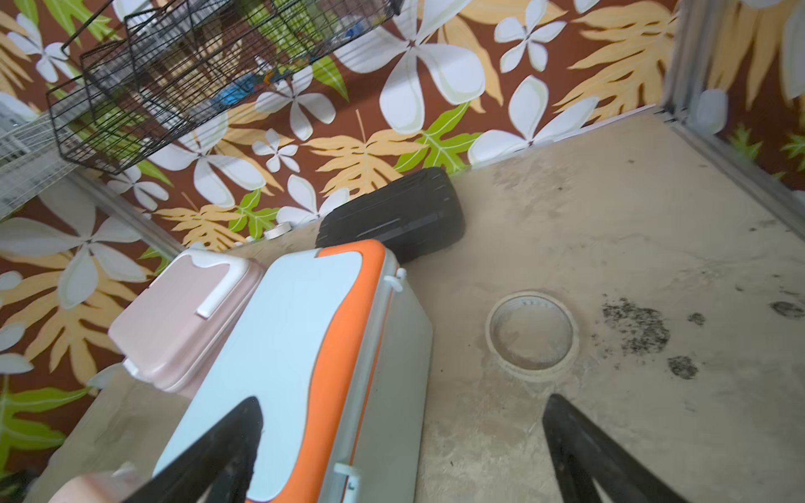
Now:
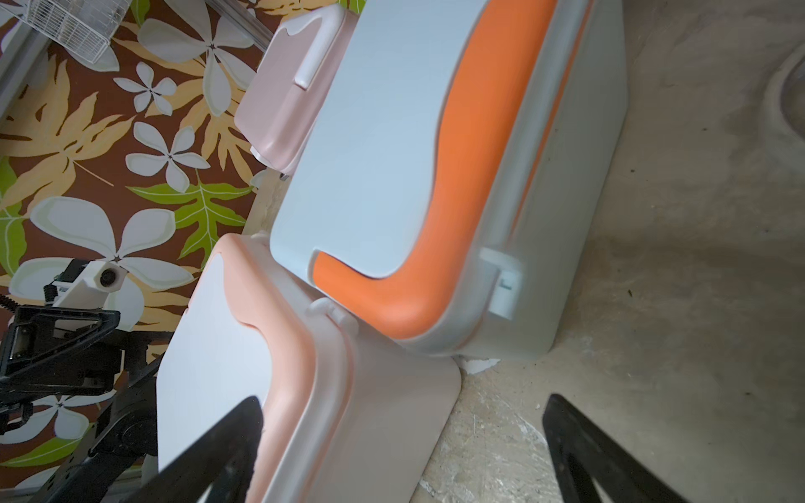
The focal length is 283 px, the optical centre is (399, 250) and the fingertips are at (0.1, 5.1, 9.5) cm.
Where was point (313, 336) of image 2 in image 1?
out of view
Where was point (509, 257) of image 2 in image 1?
[352, 468]
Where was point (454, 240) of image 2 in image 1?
[318, 465]
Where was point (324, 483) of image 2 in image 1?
out of view
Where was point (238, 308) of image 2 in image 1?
out of view
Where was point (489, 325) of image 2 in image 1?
out of view
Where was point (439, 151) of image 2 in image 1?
[309, 402]
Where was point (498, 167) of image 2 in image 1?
[343, 413]
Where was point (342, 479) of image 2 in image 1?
out of view
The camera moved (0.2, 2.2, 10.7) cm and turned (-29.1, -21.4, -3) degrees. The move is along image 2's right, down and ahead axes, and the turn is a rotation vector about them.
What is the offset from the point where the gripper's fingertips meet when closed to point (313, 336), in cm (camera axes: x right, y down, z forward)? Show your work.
Match in image 1: out of view, so can't triangulate
Depth ≈ 15.0 cm
Right of the camera ≈ -4.6 cm
Down from the camera ≈ 4.3 cm
From the fingertips = (right, down, depth) − fingertips = (-4.6, 4.3, 15.0) − (0.1, 5.1, 9.5) = (-4.7, -0.8, 5.5) cm
Between the fingers? no
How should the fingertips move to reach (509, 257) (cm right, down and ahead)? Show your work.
Match in image 1: (352, 468)
Lens distortion: small
Corrected for the turn = (352, 468) rotated by (29.1, 21.4, 3) degrees = (454, 292)
Disparity in x = 454 − 509 = -55 px
Pixels from centre = 454 − 399 = 55 px
Depth = (focal length × move right − pixels from centre × move ahead) ÷ disparity = (283 × 0.2 − 55 × 10.7) ÷ (-55) = (56.6 − 588.5) ÷ (-55) = -531.9 ÷ (-55) = 9.7 cm
Right of the camera = (x − centre x) × depth ÷ focal length = (509 − 399) × 9.7 ÷ 283 = 3.8 cm
Down from the camera = (y − centre y) × depth ÷ focal length = (257 − 250) × 9.7 ÷ 283 = 0.2 cm
From the fingertips = (right, down, depth) − fingertips = (3.8, 0.2, 9.7) − (0.1, 5.1, 9.5) = (3.7, -4.9, 0.2) cm
Between the fingers? no
